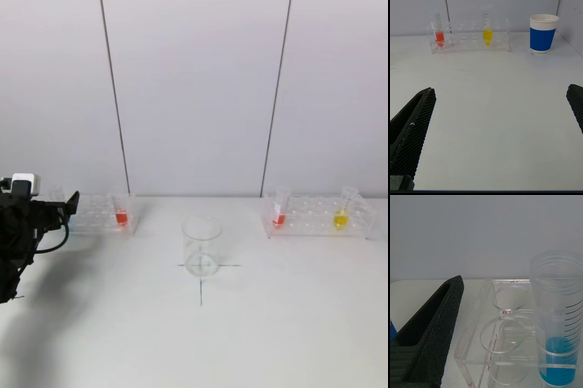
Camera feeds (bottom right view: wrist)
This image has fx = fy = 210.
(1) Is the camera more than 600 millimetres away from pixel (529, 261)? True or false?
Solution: False
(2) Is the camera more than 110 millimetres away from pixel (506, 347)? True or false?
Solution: True
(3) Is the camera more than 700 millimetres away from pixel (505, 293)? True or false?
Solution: False
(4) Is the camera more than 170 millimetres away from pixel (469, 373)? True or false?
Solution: True
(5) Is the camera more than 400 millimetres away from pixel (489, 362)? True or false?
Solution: False
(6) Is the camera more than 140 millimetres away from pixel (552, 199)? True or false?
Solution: True
